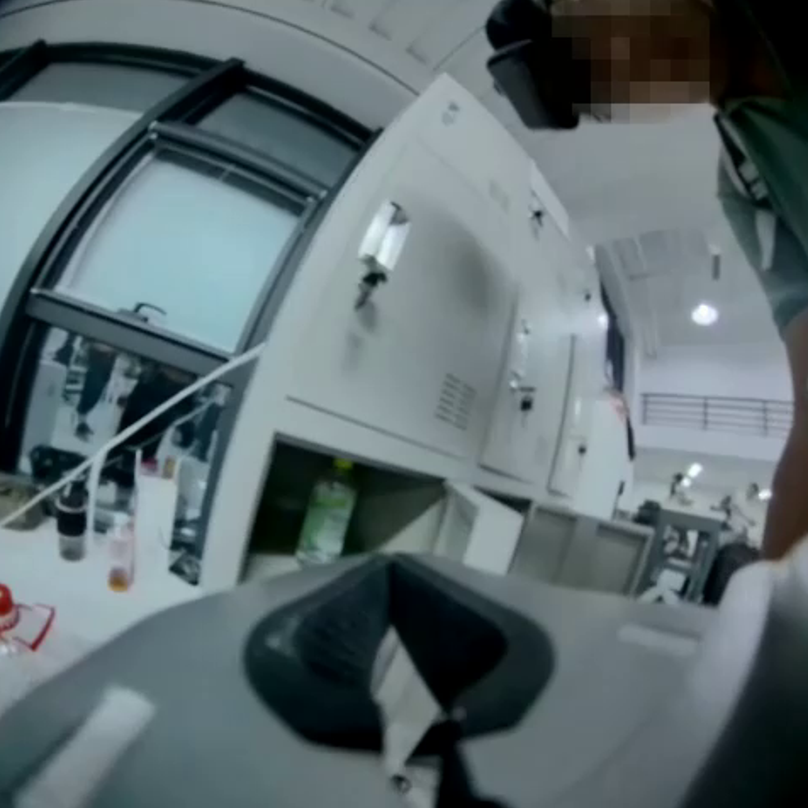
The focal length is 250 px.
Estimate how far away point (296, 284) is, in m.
0.211
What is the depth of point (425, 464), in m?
0.310
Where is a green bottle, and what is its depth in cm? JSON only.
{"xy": [325, 513], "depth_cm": 36.9}
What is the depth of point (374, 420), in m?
0.267
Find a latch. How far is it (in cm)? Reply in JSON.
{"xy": [382, 248], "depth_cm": 25.5}
